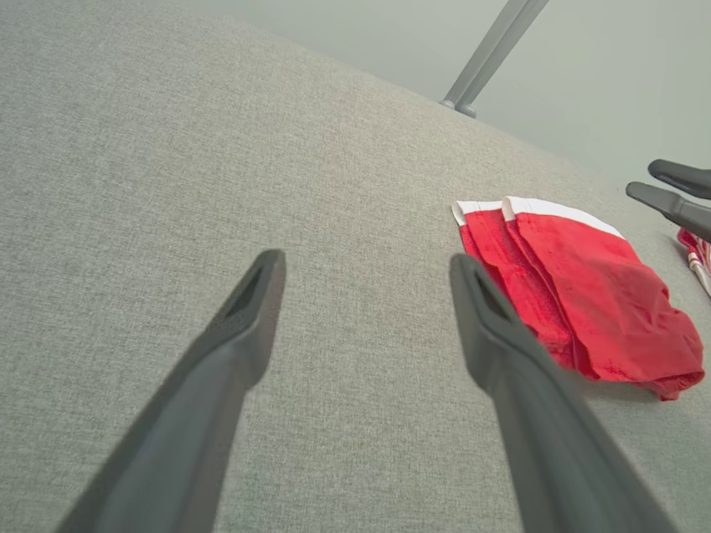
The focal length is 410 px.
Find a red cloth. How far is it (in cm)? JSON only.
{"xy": [589, 298], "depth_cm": 28.0}
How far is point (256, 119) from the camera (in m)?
0.31
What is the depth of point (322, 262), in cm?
25.6
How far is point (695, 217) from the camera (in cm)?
24.6
